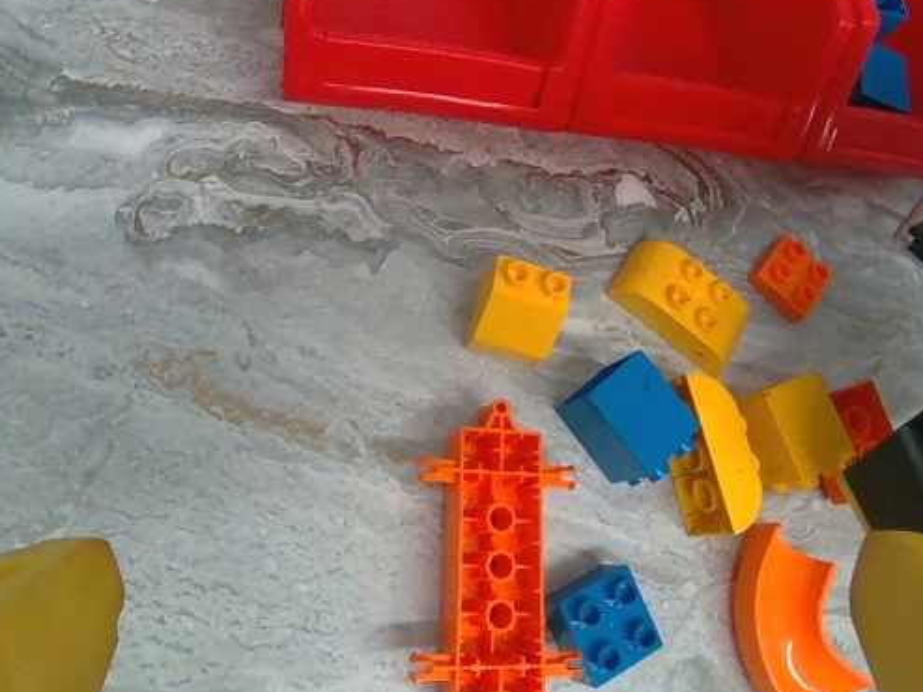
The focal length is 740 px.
Which direction, left or right in the image, do you nudge the small blue brick @ (626,418) to move it nearer the orange brick @ (789,277)?
=> Right.
If the photo were rotated 180 degrees, which side of the small blue brick @ (626,418) would the orange brick @ (789,277) be on, left or right?
=> Left.
